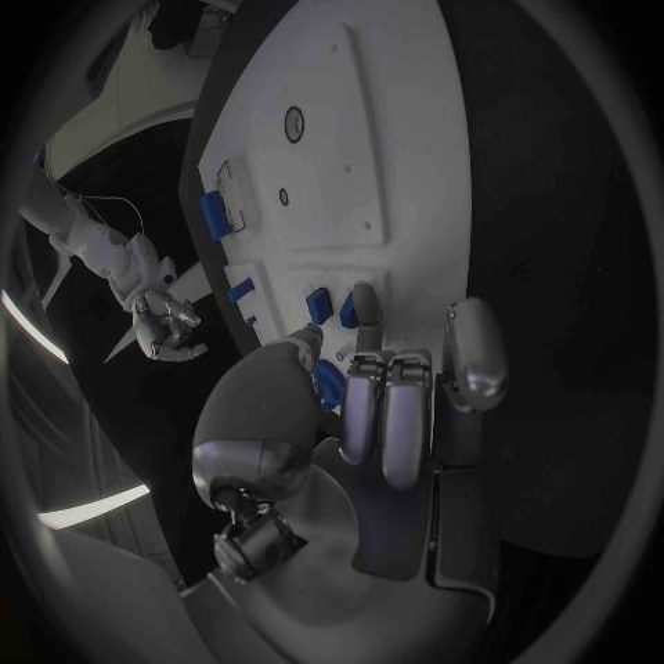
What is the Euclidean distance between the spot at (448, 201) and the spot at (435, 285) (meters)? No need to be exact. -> 0.04 meters.
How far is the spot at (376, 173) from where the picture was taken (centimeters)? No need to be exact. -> 9 centimeters.
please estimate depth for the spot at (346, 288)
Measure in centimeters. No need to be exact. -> 15 centimeters.
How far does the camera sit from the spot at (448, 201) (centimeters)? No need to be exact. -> 8 centimeters.
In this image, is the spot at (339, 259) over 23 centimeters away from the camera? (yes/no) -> No.
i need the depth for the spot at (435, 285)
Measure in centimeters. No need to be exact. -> 11 centimeters.
